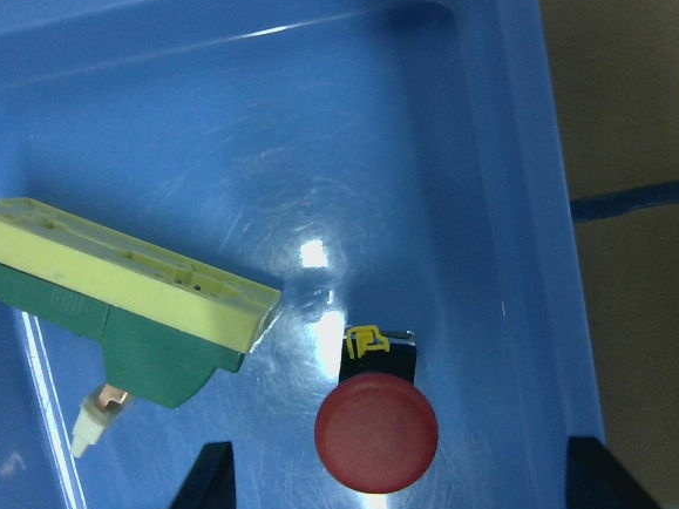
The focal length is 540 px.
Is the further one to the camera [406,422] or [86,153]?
[86,153]

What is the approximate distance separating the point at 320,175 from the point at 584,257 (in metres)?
0.119

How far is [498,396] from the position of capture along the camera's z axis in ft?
0.785

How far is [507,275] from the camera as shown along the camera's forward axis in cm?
23.2

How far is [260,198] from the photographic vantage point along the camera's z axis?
0.778ft

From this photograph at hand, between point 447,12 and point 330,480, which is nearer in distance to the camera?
point 447,12

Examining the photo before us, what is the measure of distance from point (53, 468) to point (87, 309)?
0.103m

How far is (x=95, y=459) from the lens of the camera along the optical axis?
0.832 feet

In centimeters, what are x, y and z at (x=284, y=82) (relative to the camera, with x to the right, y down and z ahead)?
(-2.3, -7.3, 23.1)

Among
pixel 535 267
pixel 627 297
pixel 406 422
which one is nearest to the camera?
pixel 406 422

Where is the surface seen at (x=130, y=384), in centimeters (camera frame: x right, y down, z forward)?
(-7.8, 4.8, 20.5)

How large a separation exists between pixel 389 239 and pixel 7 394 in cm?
18.1

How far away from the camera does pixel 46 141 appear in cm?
24.0

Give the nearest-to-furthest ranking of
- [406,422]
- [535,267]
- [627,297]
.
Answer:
[406,422]
[535,267]
[627,297]

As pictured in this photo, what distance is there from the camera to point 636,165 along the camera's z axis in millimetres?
227

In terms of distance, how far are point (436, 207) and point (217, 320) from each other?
0.336ft

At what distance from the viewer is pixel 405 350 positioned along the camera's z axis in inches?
8.13

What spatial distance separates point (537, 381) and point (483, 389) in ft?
0.078

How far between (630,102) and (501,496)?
0.181 meters

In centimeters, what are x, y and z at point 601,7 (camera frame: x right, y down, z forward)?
(10.8, -10.2, 22.1)

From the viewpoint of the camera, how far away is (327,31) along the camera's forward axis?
228mm

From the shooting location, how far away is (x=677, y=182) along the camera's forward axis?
0.743 ft
